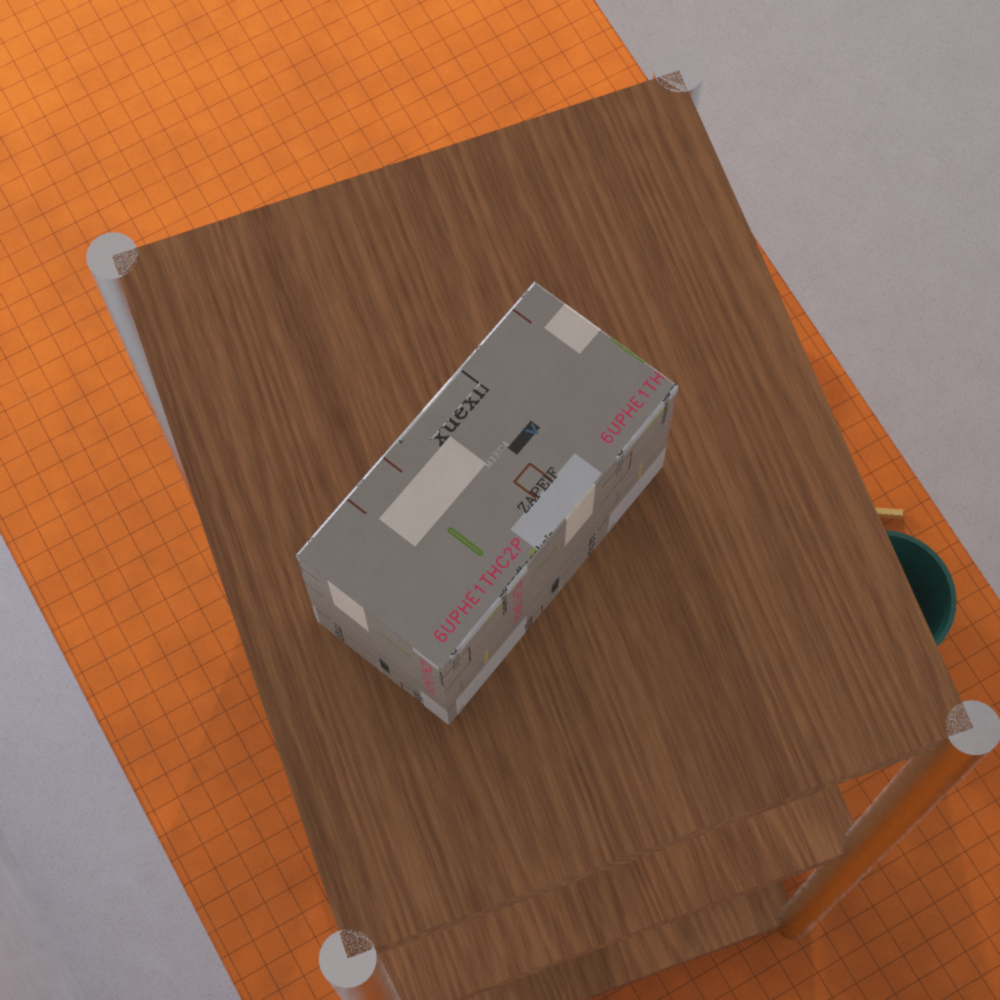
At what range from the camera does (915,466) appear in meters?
2.04

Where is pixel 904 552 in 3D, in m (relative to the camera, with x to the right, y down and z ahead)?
(0.235, 0.031, 1.220)

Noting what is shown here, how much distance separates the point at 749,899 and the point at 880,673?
49.2 centimetres

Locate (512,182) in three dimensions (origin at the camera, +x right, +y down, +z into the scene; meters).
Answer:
(0.005, -0.123, 0.815)

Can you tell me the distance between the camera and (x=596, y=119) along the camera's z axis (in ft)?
2.70

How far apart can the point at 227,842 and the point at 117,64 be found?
53.5cm

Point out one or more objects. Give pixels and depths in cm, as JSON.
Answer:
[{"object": "box", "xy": [489, 501], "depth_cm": 68.7}]

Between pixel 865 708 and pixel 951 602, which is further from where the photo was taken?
pixel 951 602

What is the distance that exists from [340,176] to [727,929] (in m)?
0.55

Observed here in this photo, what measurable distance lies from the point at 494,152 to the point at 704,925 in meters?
0.56

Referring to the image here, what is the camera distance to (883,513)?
4.268ft

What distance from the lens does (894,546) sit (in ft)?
4.00

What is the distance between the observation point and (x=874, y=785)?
4.105ft

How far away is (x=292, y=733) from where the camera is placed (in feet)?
2.44

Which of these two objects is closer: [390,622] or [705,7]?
[390,622]

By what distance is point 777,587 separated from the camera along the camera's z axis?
0.76 m

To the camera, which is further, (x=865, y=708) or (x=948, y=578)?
(x=948, y=578)

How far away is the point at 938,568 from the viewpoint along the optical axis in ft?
3.95
